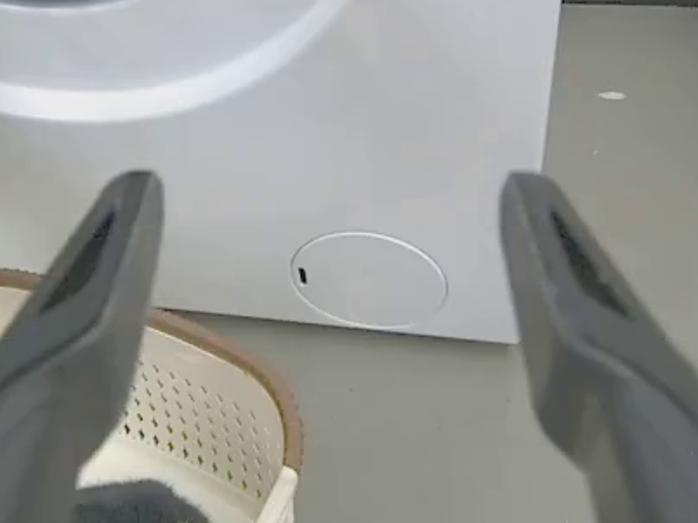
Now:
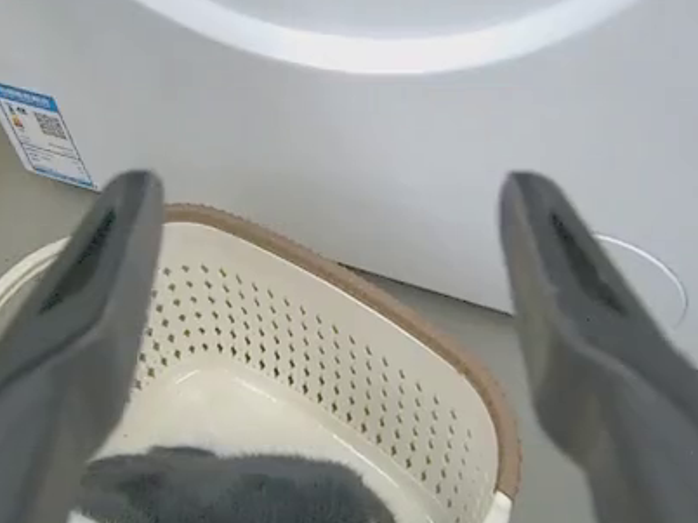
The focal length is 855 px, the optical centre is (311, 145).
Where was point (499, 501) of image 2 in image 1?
[285, 475]
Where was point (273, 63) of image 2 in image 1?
[44, 123]
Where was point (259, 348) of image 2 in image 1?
hidden
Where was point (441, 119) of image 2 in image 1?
[204, 150]
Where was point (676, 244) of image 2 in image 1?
[423, 228]
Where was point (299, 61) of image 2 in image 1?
[68, 118]
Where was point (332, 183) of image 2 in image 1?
hidden
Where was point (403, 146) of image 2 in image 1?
[178, 182]
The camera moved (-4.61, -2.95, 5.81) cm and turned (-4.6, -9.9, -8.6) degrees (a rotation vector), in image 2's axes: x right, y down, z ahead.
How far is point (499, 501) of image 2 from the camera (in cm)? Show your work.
In image 1: (285, 475)
Lens distortion: small
Without the rotation = (285, 475) rotated by (4.6, 9.9, 8.6) degrees = (389, 403)
Disparity in x = 389 - 499 = -110 px
Pixels from centre = 389 - 311 = 78 px
Depth = (focal length × move right - pixels from centre × move ahead) / disparity = (855 × (-4.61) - 78 × 5.81) / (-110) = (-3941.55 - 453.18) / (-110) = -4394.73 / (-110) = 40.0 cm
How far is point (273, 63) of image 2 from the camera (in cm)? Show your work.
In image 1: (44, 123)
Lens distortion: small
Without the rotation = (44, 123) rotated by (4.6, 9.9, 8.6) degrees = (209, 28)
Disparity in x = 209 - 273 = -64 px
Pixels from centre = 209 - 311 = -102 px
Depth = (focal length × move right - pixels from centre × move ahead) / disparity = (855 × (-4.61) - (-102) × 5.81) / (-64) = (-3941.55 - (-592.62)) / (-64) = -3348.93 / (-64) = 52.3 cm
